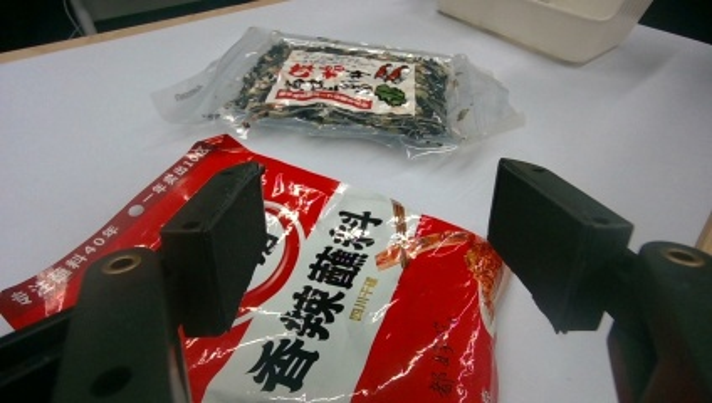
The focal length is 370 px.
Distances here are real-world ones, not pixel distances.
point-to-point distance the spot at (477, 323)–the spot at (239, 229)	115 millimeters
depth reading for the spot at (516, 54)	420 millimeters
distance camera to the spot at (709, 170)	289 millimeters
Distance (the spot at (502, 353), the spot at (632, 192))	178 millimeters
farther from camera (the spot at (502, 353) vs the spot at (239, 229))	the spot at (502, 353)
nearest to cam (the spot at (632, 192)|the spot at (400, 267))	the spot at (400, 267)
